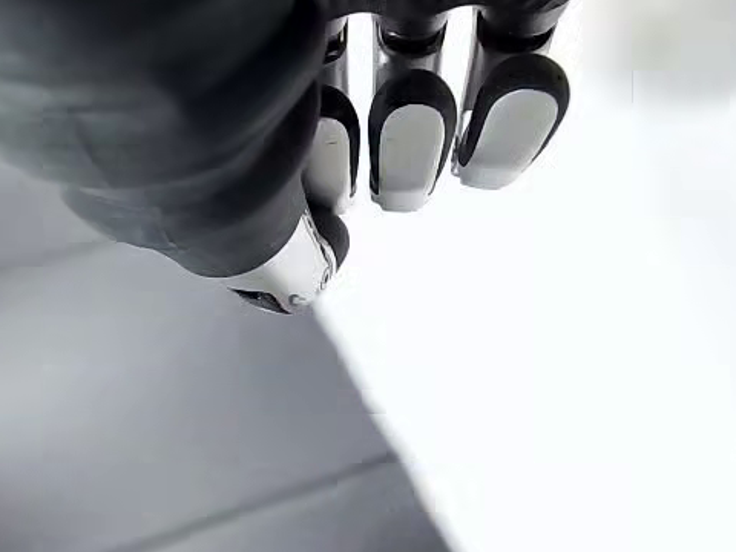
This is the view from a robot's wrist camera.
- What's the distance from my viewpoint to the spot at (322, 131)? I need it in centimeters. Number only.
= 10.0
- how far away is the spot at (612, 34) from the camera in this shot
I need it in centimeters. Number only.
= 10.3
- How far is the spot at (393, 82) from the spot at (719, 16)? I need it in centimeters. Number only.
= 5.8
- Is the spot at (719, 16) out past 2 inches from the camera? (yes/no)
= yes
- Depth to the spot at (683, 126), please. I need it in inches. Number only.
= 3.9
